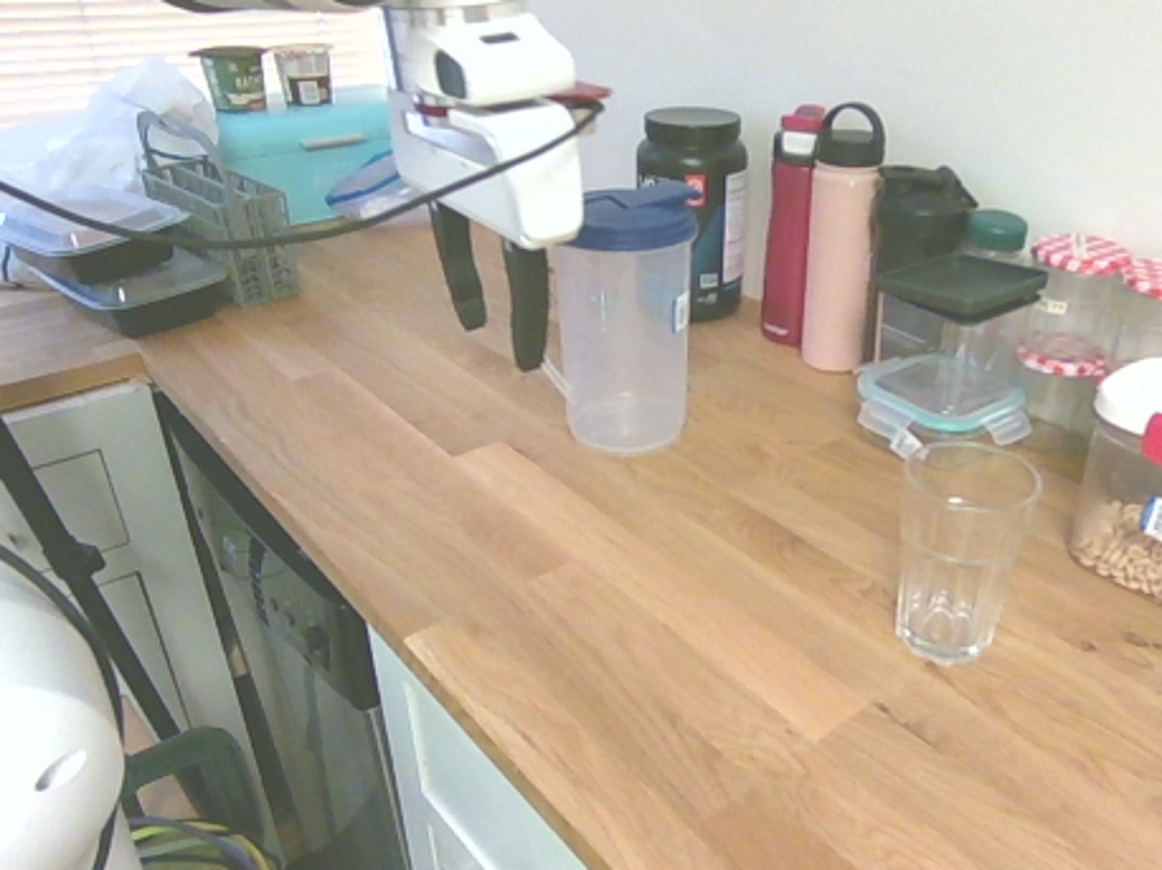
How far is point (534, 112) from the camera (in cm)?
54.7
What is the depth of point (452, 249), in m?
0.69
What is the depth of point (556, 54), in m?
0.55
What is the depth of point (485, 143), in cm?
57.0
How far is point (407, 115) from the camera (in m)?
0.66
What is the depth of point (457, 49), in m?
0.54
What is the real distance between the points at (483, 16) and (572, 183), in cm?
10.3
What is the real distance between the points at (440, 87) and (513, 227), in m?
0.08
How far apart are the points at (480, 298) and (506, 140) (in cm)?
19.4
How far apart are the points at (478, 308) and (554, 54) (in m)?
0.22
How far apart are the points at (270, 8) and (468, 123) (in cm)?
11.0
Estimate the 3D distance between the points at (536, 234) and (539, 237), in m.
0.004
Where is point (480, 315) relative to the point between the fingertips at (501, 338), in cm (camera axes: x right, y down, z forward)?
-2.0, -2.0, 2.9
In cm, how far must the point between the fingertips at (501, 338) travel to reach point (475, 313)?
4.0
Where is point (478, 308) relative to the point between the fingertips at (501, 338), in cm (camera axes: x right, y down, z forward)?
-2.1, -2.5, 2.5
